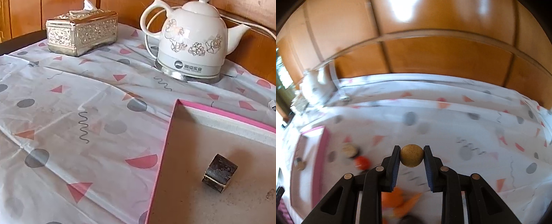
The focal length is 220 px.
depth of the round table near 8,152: 0.23 meters.
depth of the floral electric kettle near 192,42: 0.41 meters.
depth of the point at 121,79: 0.41 meters.
